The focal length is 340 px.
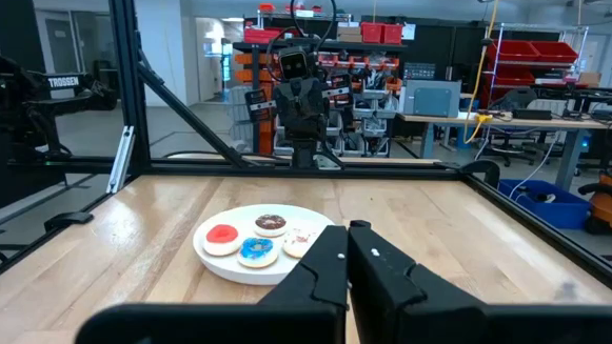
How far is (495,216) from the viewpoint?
0.583 meters

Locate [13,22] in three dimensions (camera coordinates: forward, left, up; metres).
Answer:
(2.313, 1.960, 1.001)

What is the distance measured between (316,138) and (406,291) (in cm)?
69.7

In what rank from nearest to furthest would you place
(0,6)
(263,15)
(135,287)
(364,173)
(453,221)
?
1. (135,287)
2. (453,221)
3. (364,173)
4. (0,6)
5. (263,15)

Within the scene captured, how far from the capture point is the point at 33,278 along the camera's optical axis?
1.303 feet

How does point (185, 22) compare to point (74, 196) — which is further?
point (185, 22)

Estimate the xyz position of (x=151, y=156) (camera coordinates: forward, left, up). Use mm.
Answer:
(840, 379, 39)

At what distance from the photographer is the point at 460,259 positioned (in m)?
0.453

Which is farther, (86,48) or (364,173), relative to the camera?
(86,48)

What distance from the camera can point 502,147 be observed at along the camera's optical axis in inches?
137.34

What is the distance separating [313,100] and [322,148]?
23.1 centimetres

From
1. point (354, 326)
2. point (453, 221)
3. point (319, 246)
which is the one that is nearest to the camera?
point (319, 246)

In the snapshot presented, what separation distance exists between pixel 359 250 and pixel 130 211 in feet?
1.914

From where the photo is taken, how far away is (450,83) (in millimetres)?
2147

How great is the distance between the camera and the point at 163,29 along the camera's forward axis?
4687mm

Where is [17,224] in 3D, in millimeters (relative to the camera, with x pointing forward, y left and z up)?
(2225, 1873, -342)

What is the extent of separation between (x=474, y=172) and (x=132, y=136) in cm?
75.5

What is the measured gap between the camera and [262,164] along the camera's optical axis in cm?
79.9

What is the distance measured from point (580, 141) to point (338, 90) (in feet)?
9.172

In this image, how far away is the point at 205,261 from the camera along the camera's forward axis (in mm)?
405

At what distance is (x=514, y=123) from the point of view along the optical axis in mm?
2199

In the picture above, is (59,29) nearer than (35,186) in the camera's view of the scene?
No

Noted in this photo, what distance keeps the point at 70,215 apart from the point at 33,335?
27.1 cm
